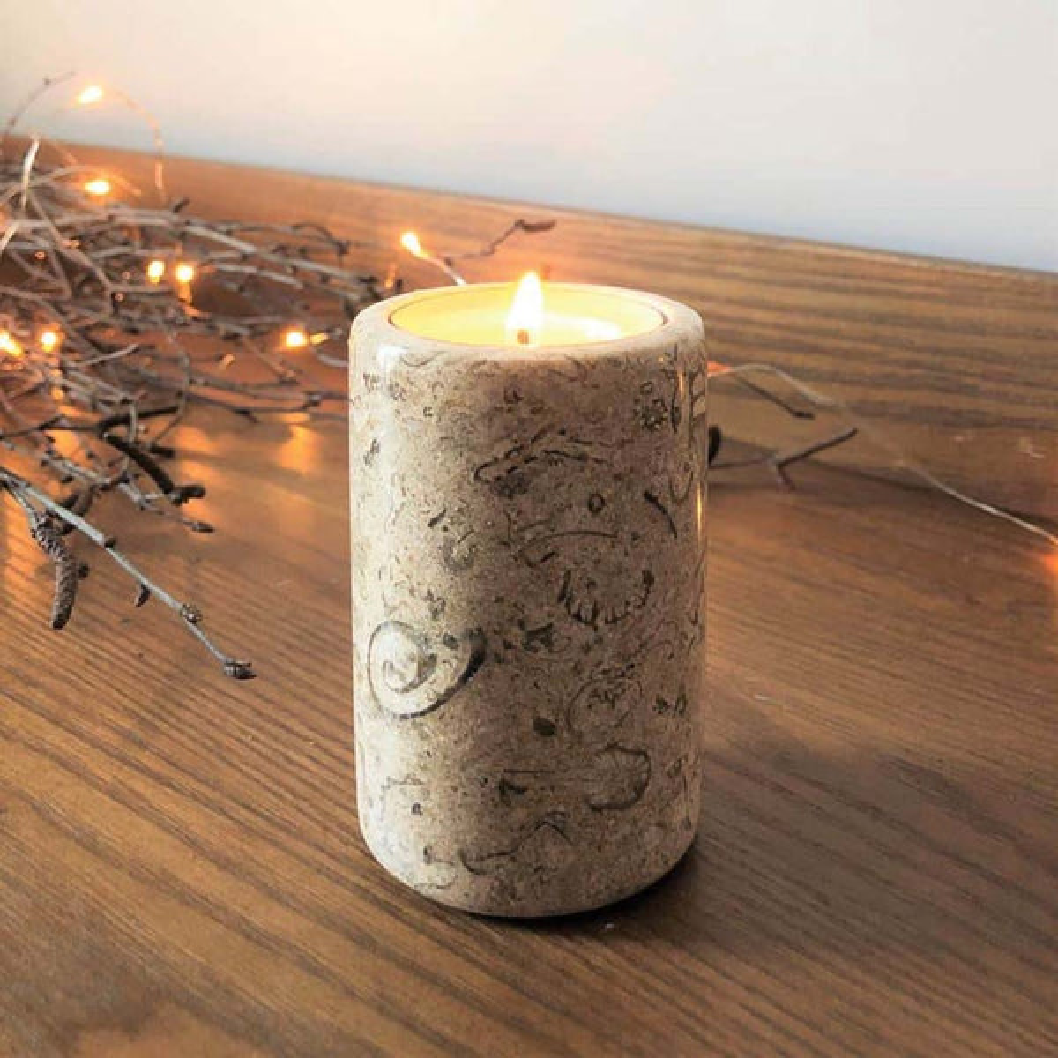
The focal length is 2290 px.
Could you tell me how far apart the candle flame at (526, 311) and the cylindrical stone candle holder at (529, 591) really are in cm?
about 4.8 centimetres

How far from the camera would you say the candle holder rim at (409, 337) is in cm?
about 32.6 centimetres

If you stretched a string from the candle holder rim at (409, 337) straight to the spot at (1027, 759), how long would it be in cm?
about 13.4 centimetres

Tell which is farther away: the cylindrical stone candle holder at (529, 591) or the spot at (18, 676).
the spot at (18, 676)

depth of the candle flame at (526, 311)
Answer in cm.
about 34.6 centimetres

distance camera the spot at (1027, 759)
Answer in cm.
about 38.5 centimetres

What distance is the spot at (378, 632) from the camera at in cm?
about 33.8 centimetres

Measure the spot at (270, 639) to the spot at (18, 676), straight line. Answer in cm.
about 4.8 centimetres

